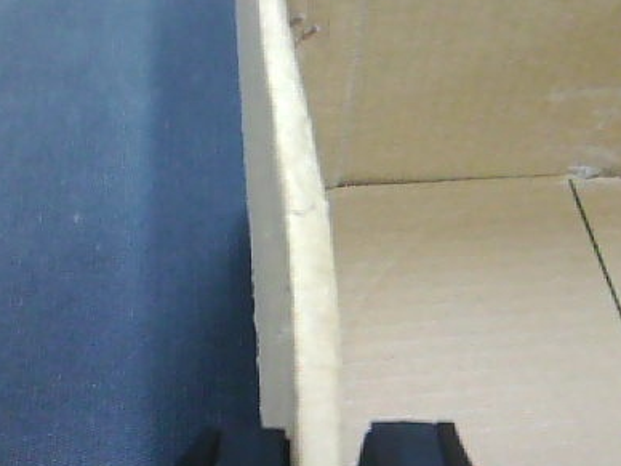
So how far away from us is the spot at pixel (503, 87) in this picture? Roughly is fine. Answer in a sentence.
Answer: From the viewpoint of this photo, the spot at pixel (503, 87) is 32 cm away.
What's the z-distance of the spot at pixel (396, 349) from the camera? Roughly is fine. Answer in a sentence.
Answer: The camera sees the spot at pixel (396, 349) at a depth of 33 cm.
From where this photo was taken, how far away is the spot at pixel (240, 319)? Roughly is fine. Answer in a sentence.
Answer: In this image, the depth of the spot at pixel (240, 319) is roughly 39 cm.
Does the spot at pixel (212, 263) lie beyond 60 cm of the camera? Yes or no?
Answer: no
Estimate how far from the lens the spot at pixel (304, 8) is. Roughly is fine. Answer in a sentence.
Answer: Looking through the camera, the spot at pixel (304, 8) is about 25 cm away.
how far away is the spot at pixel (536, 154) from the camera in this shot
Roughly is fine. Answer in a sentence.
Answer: The distance from the camera to the spot at pixel (536, 154) is 37 cm.
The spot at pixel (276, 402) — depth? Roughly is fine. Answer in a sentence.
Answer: Looking through the camera, the spot at pixel (276, 402) is about 13 cm away.
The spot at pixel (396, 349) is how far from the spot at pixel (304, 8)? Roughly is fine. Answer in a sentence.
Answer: As the crow flies, the spot at pixel (304, 8) to the spot at pixel (396, 349) is 15 cm.
